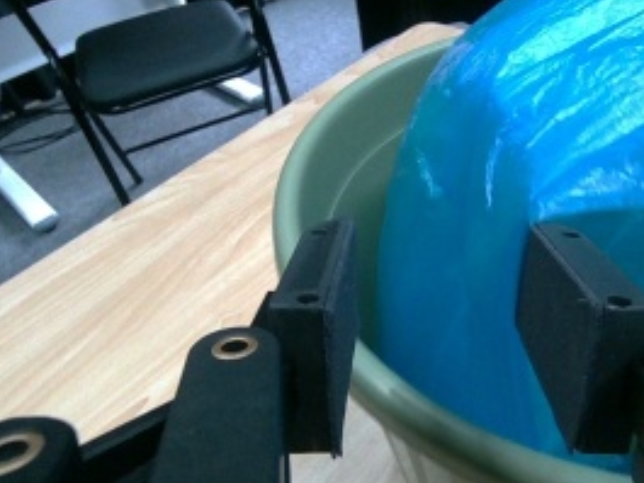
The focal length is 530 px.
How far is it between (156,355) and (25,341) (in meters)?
0.11

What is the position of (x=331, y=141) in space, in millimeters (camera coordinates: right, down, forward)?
(4, -38, 206)

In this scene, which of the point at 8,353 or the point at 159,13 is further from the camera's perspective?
the point at 159,13

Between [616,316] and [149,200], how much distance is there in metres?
0.50

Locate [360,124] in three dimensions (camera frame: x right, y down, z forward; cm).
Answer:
(1.7, -4.9, 22.2)

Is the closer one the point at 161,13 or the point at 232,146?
the point at 232,146

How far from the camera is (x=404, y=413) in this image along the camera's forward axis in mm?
104

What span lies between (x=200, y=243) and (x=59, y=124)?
67.15 inches

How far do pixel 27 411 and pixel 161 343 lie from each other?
9.2cm

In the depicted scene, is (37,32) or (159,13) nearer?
(37,32)

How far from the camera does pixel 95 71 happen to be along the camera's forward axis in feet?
3.83

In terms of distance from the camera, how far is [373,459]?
1.004ft

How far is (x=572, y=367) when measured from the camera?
7.5 centimetres

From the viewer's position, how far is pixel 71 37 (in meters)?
1.73

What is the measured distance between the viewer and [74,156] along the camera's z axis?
1784 mm

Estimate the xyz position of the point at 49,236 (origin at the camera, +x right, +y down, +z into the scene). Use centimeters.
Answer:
(-72.2, -1.2, 151.9)

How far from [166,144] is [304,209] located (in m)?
1.65

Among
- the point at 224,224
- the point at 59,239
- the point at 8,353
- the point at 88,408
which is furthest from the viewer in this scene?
the point at 59,239

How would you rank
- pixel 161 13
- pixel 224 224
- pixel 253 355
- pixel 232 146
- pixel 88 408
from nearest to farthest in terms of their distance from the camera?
pixel 253 355 < pixel 88 408 < pixel 224 224 < pixel 232 146 < pixel 161 13

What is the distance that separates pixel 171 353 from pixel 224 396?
1.136ft

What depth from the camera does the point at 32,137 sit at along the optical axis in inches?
74.95

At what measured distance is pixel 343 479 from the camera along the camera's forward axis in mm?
302

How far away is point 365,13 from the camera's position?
5.000 feet
